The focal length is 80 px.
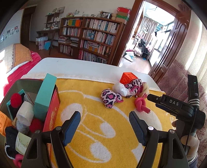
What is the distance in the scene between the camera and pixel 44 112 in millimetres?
113

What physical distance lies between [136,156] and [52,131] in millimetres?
198

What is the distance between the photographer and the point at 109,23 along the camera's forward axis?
1.066 m

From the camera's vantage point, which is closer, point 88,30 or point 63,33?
point 88,30

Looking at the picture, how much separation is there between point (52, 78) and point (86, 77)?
0.542 feet

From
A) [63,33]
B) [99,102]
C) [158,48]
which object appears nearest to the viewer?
[99,102]

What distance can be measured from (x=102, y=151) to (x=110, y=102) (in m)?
0.132

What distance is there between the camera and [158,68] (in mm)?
1115

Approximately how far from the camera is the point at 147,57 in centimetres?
374.9

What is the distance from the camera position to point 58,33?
4.934ft

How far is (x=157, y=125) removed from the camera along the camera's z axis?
0.737 feet

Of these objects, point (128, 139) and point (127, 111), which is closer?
point (128, 139)

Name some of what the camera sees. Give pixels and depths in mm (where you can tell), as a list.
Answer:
- teal box (45, 95): 115 mm
- bin (17, 82)
- white table (72, 65): 368 mm
- big yellow towel (103, 122): 198 mm
- red box (53, 111): 148 mm

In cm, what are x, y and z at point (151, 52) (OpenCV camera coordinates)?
(259.2, -214.7, 346.9)

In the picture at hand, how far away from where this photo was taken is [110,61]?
5.186ft

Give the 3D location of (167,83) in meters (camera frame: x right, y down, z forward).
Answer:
(0.703, -0.084, 0.688)

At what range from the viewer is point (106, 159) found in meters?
0.128

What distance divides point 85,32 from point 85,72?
61.69 inches
